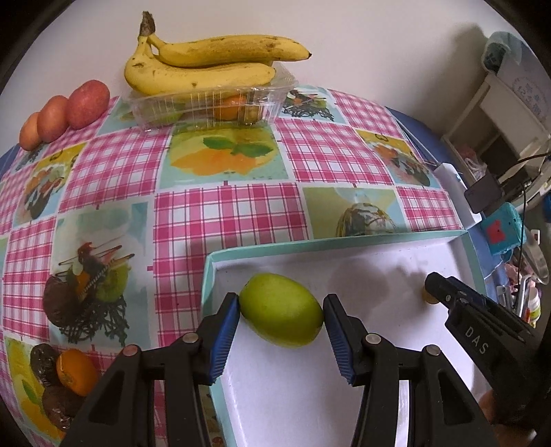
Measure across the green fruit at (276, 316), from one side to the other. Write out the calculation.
Actual span ≈ 3.6 cm
Edges: (261, 337), (300, 283)
Span in the image = sqrt((300 - 261)^2 + (337 - 283)^2) = 67 px
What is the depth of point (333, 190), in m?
0.188
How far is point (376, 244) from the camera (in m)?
0.160
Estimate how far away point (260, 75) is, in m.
0.175
